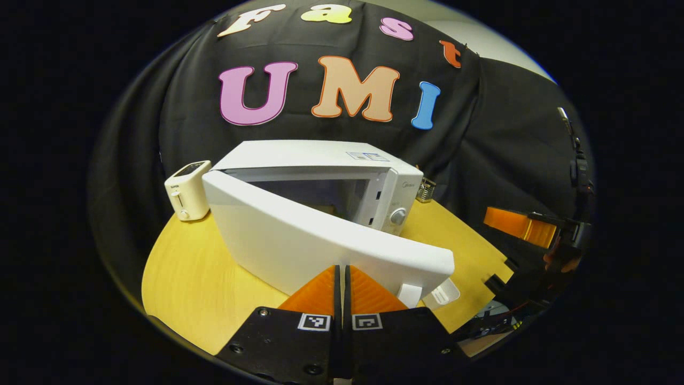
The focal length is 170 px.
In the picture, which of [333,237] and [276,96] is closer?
[333,237]

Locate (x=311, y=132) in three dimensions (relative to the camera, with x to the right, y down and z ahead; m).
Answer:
(-0.114, -0.269, 0.581)

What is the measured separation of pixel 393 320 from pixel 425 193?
0.69 metres

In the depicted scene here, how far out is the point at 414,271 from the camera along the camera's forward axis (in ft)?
0.40

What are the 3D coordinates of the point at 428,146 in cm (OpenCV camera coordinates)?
(42.3, -27.8, 72.9)

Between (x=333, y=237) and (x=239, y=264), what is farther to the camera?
(x=239, y=264)

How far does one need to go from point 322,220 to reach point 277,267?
0.13m

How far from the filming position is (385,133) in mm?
651

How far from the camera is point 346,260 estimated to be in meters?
0.14

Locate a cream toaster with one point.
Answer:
(187,190)

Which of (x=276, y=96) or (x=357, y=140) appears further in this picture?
(x=357, y=140)

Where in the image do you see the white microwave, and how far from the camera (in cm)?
[315, 160], 28.9 cm

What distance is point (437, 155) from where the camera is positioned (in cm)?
77.3

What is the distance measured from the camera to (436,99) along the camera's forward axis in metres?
0.59

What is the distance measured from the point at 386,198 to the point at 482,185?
830 millimetres

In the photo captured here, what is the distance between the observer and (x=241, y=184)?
18.4cm

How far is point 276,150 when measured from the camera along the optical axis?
32.2 cm

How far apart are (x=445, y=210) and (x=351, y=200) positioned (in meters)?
0.51

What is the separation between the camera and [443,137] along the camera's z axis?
709mm
